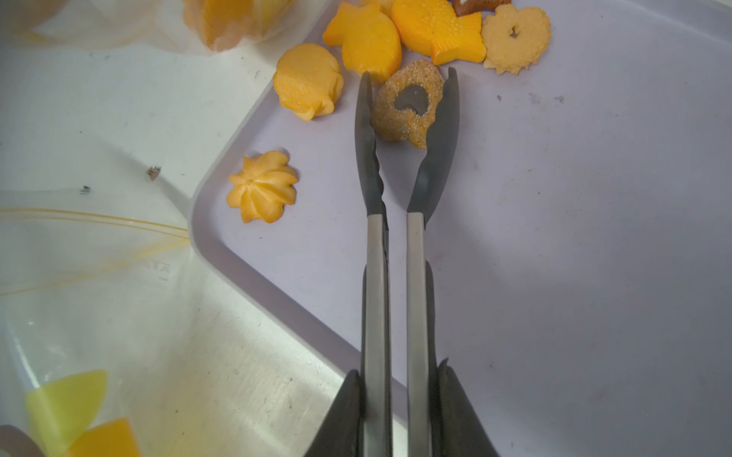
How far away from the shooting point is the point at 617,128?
0.15 metres

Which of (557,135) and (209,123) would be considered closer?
(557,135)

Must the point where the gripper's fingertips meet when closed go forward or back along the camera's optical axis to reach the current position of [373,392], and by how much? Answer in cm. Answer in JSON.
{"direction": "back", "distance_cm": 2.0}

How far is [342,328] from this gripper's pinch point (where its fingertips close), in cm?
5.4

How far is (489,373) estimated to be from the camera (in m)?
0.13

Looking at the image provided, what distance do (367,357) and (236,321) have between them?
0.11 meters

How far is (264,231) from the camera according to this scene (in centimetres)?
15.9

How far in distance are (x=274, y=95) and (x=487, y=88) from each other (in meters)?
0.14

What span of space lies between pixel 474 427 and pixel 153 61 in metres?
0.28

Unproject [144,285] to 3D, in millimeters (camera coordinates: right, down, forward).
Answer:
(-146, 29, 161)

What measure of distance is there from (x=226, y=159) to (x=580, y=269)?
0.22 meters

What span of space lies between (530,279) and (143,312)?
0.754ft

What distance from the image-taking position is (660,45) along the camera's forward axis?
155 mm

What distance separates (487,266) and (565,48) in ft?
0.46

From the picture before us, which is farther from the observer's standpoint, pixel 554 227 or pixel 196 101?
pixel 196 101

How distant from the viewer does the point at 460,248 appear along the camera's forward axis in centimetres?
14.6

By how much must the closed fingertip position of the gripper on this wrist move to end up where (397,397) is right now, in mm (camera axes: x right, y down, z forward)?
(10, 28, 37)

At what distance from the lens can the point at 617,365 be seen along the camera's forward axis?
0.13m

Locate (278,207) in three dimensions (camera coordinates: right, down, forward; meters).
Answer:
(-0.060, -0.016, 0.156)

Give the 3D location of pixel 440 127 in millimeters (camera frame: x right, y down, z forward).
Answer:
(32, -50, 129)

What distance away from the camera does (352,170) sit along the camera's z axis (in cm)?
16.1

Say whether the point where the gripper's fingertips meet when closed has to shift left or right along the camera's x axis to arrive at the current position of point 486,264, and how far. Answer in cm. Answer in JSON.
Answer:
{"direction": "right", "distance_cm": 6.0}

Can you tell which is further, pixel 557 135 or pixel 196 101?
pixel 196 101

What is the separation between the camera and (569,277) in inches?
5.43

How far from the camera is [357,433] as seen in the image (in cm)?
7.2
